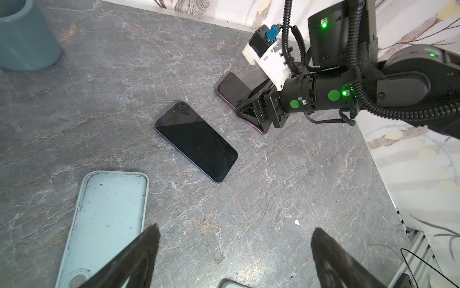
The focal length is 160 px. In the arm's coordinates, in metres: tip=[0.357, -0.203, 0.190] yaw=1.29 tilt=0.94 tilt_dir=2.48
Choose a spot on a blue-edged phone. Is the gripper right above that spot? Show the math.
Blue-edged phone: pixel (196, 142)
Spot straight below the gripper: (180, 221)
Offset right in the image ≈ 0.012 m
Offset up in the image ≈ 0.119 m
Image right, in the arm's axes = (cos(yaw), sin(yaw)) = (cos(1.29), sin(1.29)) = (0.277, 0.961)
Image up, in the arm's axes = (-sin(yaw), cos(yaw)) = (-0.961, 0.277)
Move = offset right * image right + offset up * image up = 0.012 * (0.277, 0.961) + 0.119 * (-0.961, 0.277) = (-0.111, 0.044) m
Goal = tip + move = (0.357, -0.203) + (-0.111, 0.044) = (0.246, -0.159) m
Length of the move = sqrt((-0.111)^2 + 0.044^2) = 0.119 m
Lined up (within 0.02 m)? 0.119 >= 0.02, so no
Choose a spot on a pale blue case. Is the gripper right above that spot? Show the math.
Pale blue case: pixel (106, 212)
Spot straight below the gripper: (180, 221)
Offset right in the image ≈ -0.094 m
Offset up in the image ≈ 0.013 m
Image right, in the arm's axes = (cos(yaw), sin(yaw)) = (cos(1.29), sin(1.29)) = (0.277, 0.961)
Image up, in the arm's axes = (-sin(yaw), cos(yaw)) = (-0.961, 0.277)
Move = offset right * image right + offset up * image up = -0.094 * (0.277, 0.961) + 0.013 * (-0.961, 0.277) = (-0.039, -0.087) m
Goal = tip + move = (0.357, -0.203) + (-0.039, -0.087) = (0.318, -0.290) m
Length of the move = sqrt((-0.039)^2 + (-0.087)^2) = 0.095 m
Lined up (within 0.02 m)? 0.095 >= 0.02, so no
